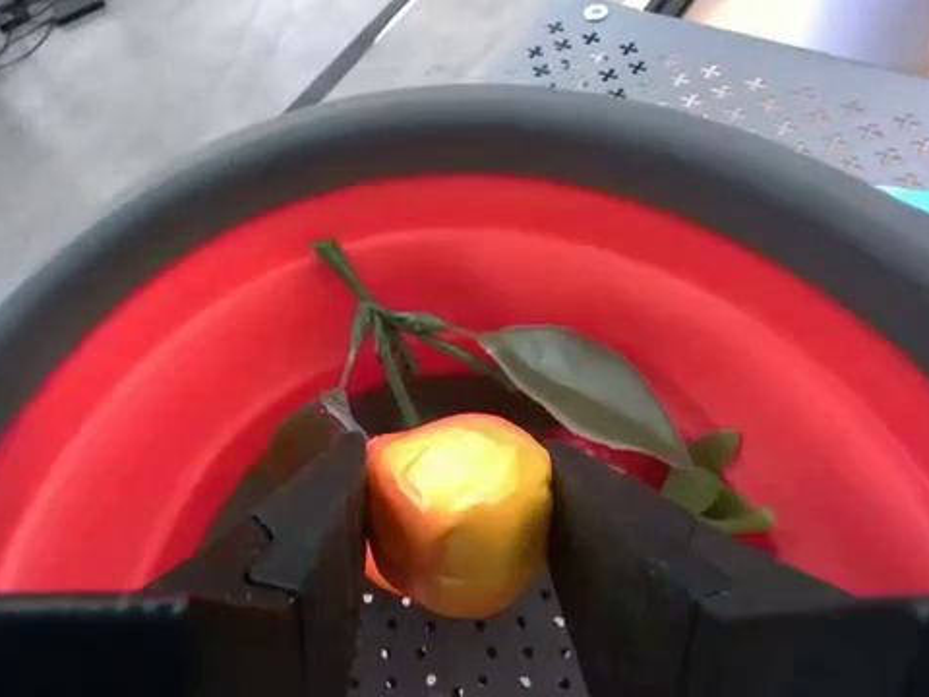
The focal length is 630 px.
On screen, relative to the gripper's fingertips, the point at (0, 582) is lower.
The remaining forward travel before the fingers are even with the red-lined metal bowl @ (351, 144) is 4.0 centimeters.
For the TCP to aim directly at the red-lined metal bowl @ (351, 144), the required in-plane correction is 2.0 centimeters to the left and 5.2 centimeters up.
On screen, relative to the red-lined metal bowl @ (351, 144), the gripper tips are lower.
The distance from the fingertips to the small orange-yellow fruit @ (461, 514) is 2.3 centimeters.
